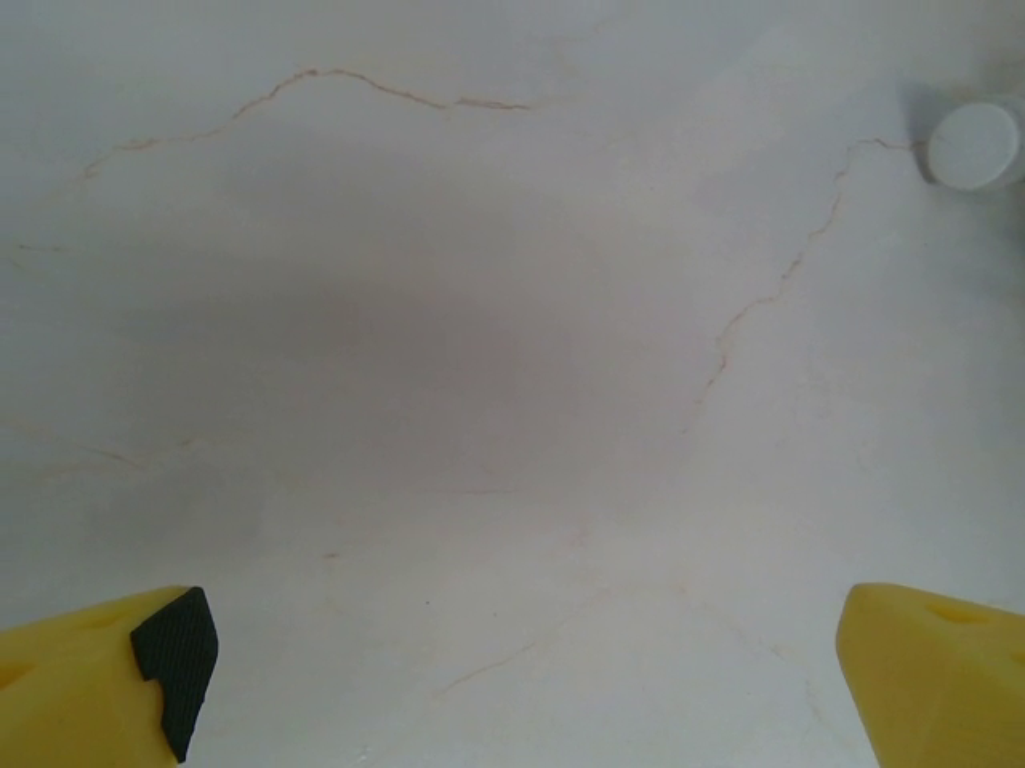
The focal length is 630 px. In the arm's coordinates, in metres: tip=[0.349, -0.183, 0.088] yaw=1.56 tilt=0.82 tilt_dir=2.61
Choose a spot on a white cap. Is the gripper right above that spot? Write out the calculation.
White cap: pixel (977, 156)
Going straight down, the gripper lands at: (387, 587)
Offset right in the picture ≈ 0.249 m
Offset up in the picture ≈ 0.174 m
Picture right, in the arm's axes = (cos(yaw), sin(yaw)) = (cos(1.56), sin(1.56)) = (0.011, 1.000)
Picture up, in the arm's axes = (-sin(yaw), cos(yaw)) = (-1.000, 0.011)
Move = offset right × picture right + offset up × picture up = 0.249 × (0.011, 1.000) + 0.174 × (-1.000, 0.011) = (-0.171, 0.251) m
Goal = tip + move = (0.349, -0.183) + (-0.171, 0.251) = (0.178, 0.068) m
Length of the move = √((-0.171)² + 0.251²) = 0.304 m
Lined up (within 0.02 m)? 0.304 ≥ 0.02, so no
